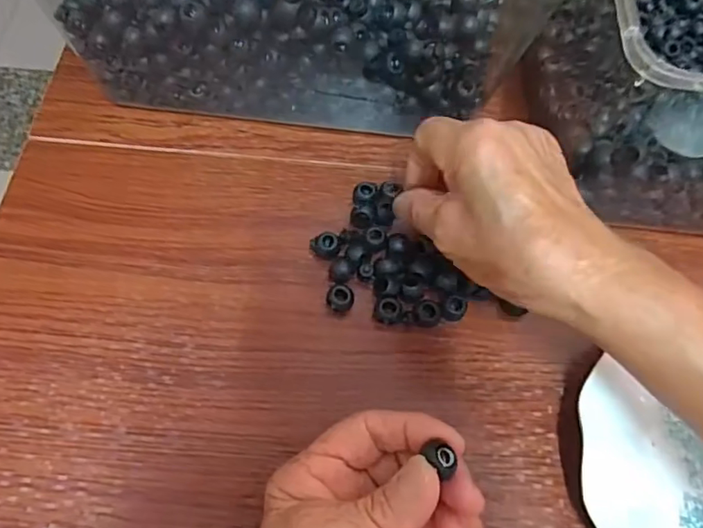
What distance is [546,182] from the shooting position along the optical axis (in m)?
0.236

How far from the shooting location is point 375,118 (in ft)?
1.184

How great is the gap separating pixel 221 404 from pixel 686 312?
0.218 metres

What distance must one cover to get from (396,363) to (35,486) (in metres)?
0.195

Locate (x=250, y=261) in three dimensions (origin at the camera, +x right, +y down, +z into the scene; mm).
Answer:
(-61, -1, 325)

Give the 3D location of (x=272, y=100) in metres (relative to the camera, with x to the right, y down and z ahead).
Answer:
(-0.052, -0.108, 0.350)

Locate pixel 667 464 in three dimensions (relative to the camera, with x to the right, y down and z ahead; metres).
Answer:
(0.164, 0.104, 0.292)

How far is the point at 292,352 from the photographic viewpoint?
30.6 centimetres

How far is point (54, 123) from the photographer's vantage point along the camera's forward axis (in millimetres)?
354

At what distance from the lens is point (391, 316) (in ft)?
1.021

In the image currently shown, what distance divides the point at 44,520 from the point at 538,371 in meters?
0.266

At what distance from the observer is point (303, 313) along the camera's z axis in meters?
0.316

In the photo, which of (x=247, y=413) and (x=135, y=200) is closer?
(x=247, y=413)

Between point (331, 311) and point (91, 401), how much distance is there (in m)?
0.139

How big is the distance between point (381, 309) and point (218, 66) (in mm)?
176

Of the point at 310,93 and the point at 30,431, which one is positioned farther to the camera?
the point at 310,93

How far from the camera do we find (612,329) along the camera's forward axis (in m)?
0.212

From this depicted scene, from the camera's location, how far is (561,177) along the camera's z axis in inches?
9.47

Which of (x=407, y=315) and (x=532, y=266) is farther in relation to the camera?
(x=407, y=315)

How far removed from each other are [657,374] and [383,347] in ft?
0.469

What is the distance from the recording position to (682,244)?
36.3cm

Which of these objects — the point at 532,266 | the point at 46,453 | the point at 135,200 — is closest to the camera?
the point at 532,266

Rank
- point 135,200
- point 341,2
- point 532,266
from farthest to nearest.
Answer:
point 135,200
point 341,2
point 532,266
